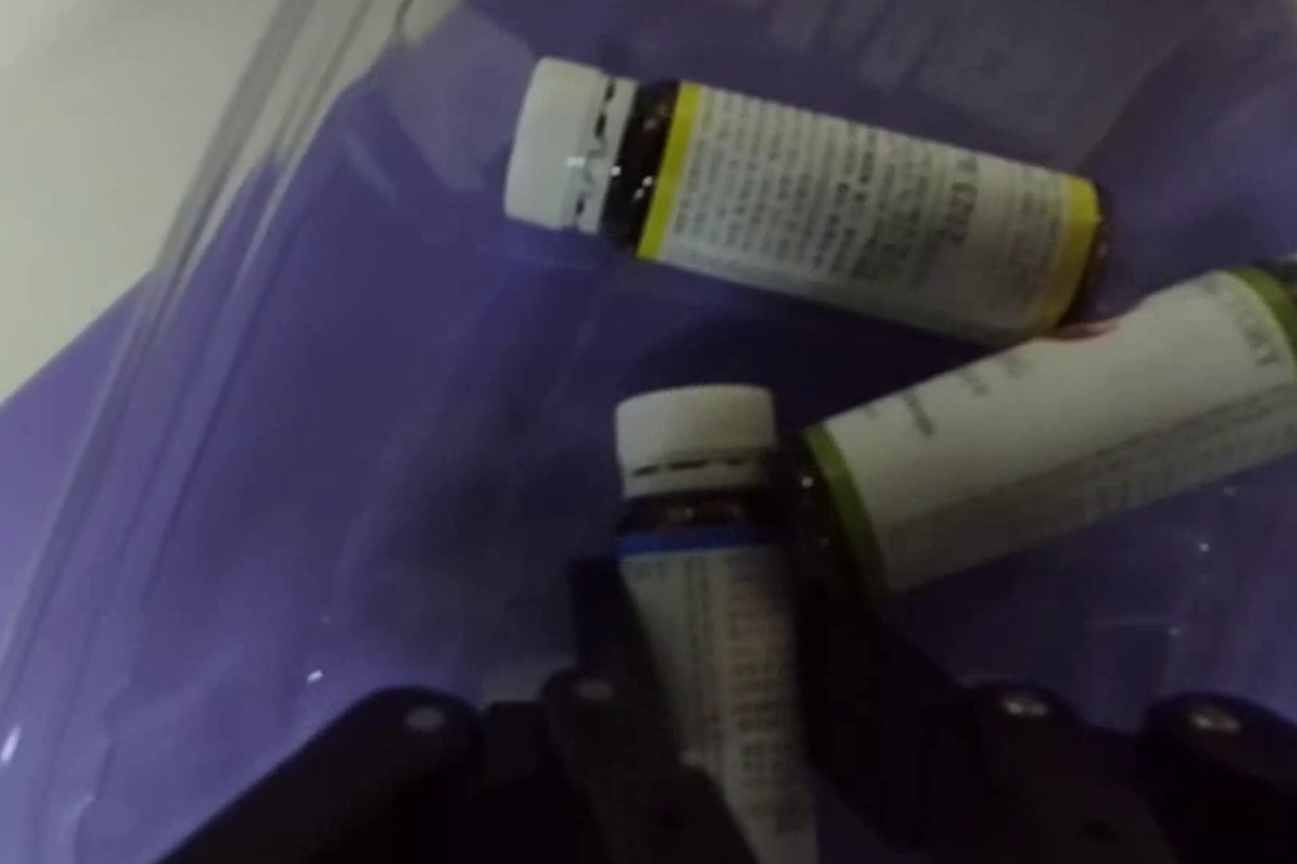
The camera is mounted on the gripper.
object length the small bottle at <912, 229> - 8 cm
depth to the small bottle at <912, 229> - 16 cm
